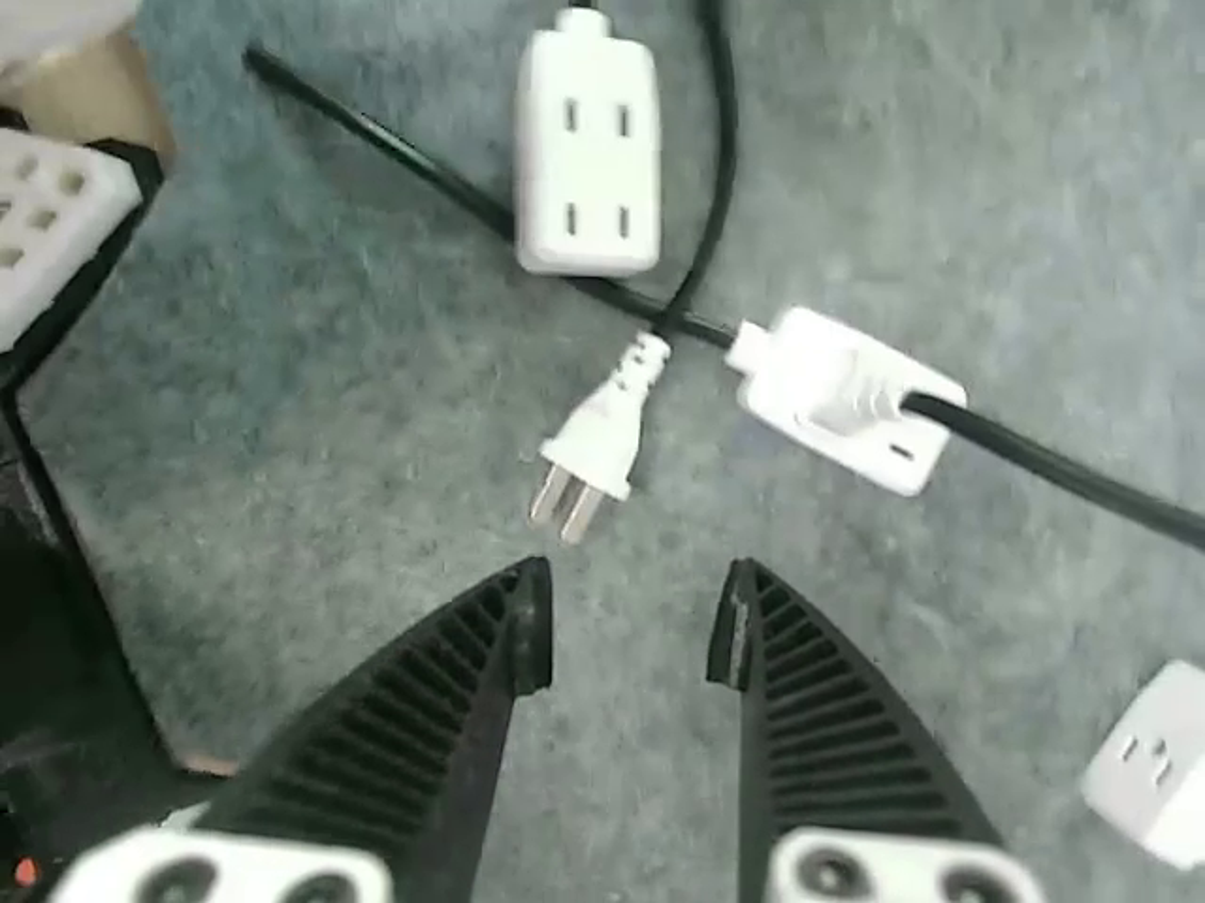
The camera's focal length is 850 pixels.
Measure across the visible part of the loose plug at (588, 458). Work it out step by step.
Physical size: about 4.8 cm
Opposite edges: (564, 540), (615, 367)
Size in the image = sqrt((615 - 564)^2 + (540 - 367)^2) = 180 px
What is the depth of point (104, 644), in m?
0.21
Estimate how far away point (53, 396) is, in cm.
19.8
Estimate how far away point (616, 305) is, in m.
0.21
